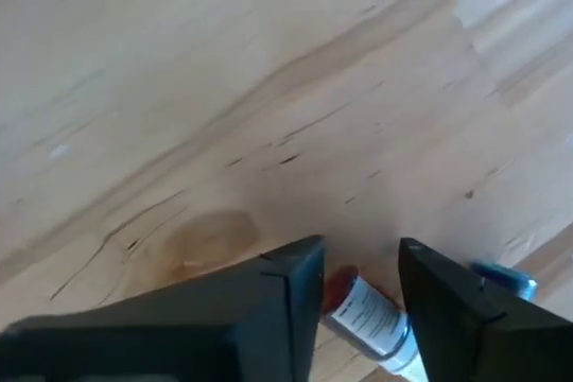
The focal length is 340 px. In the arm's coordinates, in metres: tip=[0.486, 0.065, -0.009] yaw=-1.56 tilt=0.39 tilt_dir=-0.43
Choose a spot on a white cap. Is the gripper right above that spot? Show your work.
White cap: pixel (403, 365)
Spot straight below the gripper: (366, 248)
Offset right in the picture ≈ 0.006 m
Offset up in the picture ≈ -0.029 m
Picture right, in the arm's axes = (cos(yaw), sin(yaw)) = (cos(-1.56), sin(-1.56)) = (0.011, -1.000)
Picture up, in the arm's axes = (-sin(yaw), cos(yaw)) = (1.000, 0.011)
Move = offset right * picture right + offset up * picture up = 0.006 * (0.011, -1.000) + (-0.029) * (1.000, 0.011) = (-0.029, -0.006) m
New position = tip + move = (0.486, 0.065) + (-0.029, -0.006) = (0.457, 0.059) m
Length of the move = sqrt((-0.029)^2 + (-0.006)^2) = 0.030 m
Lined up (within 0.02 m)? 0.030 >= 0.02, so no
